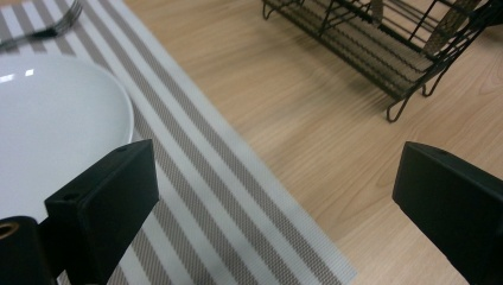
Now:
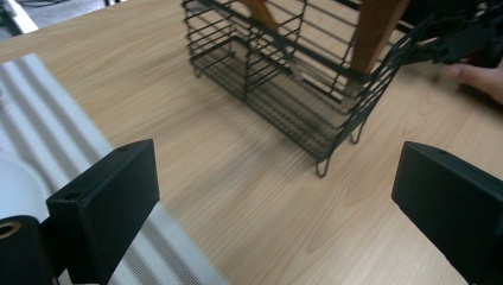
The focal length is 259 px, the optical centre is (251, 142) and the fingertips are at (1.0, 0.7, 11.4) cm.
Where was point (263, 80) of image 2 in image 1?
[344, 22]
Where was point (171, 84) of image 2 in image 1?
[238, 23]
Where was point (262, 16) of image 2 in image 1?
out of view
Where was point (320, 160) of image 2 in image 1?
[396, 102]
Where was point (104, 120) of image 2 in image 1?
[175, 47]
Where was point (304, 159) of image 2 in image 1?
[373, 104]
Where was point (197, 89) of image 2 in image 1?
[264, 30]
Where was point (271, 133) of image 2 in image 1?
[340, 76]
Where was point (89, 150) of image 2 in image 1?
[161, 71]
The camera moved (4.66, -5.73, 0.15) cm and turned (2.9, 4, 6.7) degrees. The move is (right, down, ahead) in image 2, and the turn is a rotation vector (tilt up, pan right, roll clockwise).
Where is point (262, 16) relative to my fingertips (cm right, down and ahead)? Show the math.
Same point in image 1: out of view, so can't triangulate
Depth ≈ 18.5 cm
Right of the camera = (x - centre x) * depth / focal length = (262 - 251) * 18.5 / 259 = 0.8 cm
Down from the camera = (y - centre y) * depth / focal length = (16 - 142) * 18.5 / 259 = -9.0 cm
From the fingertips = (right, down, depth) - fingertips = (0.8, -9.0, 18.5) - (1.0, 0.7, 11.4) = (-0.2, -9.7, 7.1) cm
Between the fingers? no
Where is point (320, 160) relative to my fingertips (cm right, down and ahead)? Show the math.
Same point in image 1: (396, 102)
Lens distortion: small
With the camera's turn undone = (396, 102) rotated by (-2.9, -4, -6.7) degrees = (368, 102)
Shift in y = 102 - 160 = -58 px
Pixels from centre = 102 - 142 = -40 px
Depth = (focal length * move down - pixels from centre * move ahead) / shift = (259 * (-5.73) - (-40) * 0.15) / (-58) = (-1484.07 - (-6)) / (-58) = -1478.07 / (-58) = 25.5 cm
Right of the camera = (x - centre x) * depth / focal length = (320 - 251) * 25.5 / 259 = 6.8 cm
Down from the camera = (y - centre y) * depth / focal length = (160 - 142) * 25.5 / 259 = 1.8 cm
From the fingertips = (right, down, depth) - fingertips = (6.8, 1.8, 25.5) - (1.0, 0.7, 11.4) = (5.8, 1.1, 14.1) cm
Between the fingers? no
